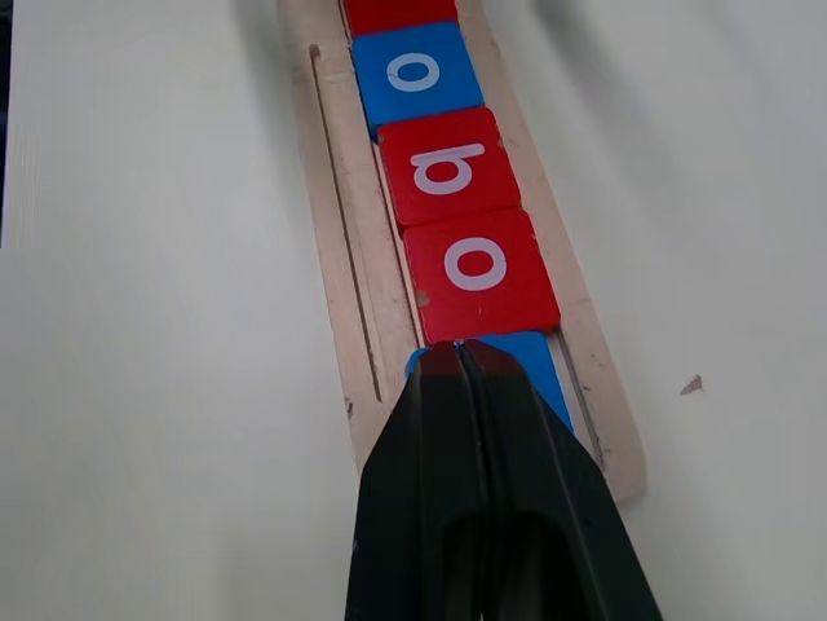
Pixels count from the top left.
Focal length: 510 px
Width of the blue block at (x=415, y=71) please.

0.028 m

